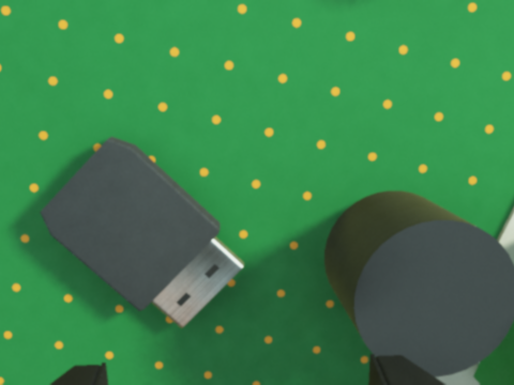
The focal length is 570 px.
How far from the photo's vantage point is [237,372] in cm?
16.4

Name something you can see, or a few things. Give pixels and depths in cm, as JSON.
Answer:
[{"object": "cylinder", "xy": [421, 281], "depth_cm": 12.8}, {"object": "plug", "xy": [141, 232], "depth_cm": 14.6}]

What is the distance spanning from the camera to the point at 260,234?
15.7 cm

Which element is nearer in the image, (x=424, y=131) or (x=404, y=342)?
(x=404, y=342)

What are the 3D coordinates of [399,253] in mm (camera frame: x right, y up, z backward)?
(31, -13, -126)

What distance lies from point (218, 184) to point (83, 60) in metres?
0.05

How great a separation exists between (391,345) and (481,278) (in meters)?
0.03

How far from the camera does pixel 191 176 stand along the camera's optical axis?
0.499ft

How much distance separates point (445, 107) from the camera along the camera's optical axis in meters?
0.15

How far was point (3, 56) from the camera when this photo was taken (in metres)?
0.14

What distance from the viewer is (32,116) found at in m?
0.14

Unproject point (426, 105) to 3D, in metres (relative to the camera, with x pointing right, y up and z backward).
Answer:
(0.045, 0.023, -0.154)

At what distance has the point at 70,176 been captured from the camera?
14.9 centimetres

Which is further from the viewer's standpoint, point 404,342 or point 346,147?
point 346,147

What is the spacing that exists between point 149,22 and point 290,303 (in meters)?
0.09

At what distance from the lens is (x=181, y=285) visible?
0.15 meters

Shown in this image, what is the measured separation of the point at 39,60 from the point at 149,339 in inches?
3.22
